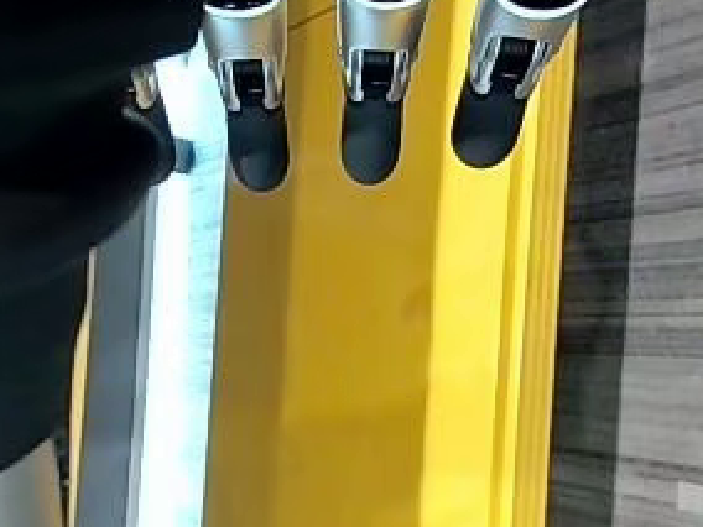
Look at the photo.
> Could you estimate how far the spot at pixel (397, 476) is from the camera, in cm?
59.2 cm
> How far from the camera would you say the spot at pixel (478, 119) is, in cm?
17.4 cm
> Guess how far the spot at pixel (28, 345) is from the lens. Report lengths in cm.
6.6 cm
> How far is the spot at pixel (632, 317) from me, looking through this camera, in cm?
65.1 cm
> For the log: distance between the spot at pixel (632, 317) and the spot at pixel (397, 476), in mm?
237 mm
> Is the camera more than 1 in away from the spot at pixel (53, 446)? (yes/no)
yes
